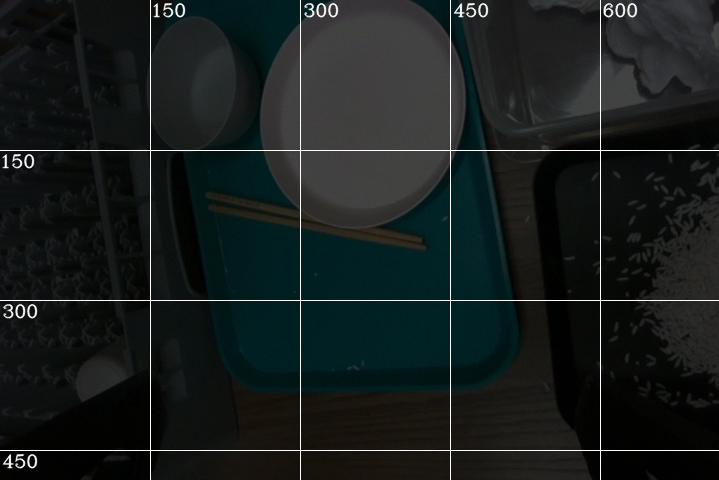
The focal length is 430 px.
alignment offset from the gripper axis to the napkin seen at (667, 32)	right by 15.8 cm and up by 7.6 cm
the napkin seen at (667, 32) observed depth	22.8 cm
